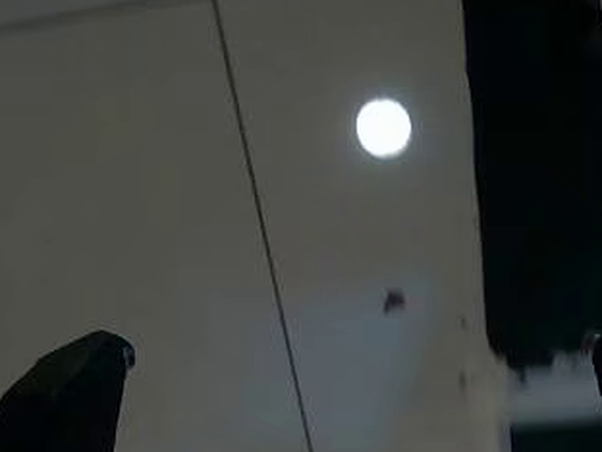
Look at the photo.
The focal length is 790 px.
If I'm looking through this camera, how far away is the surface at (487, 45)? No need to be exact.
629 millimeters
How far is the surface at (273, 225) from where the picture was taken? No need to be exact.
741 millimeters
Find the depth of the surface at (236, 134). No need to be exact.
713 millimeters
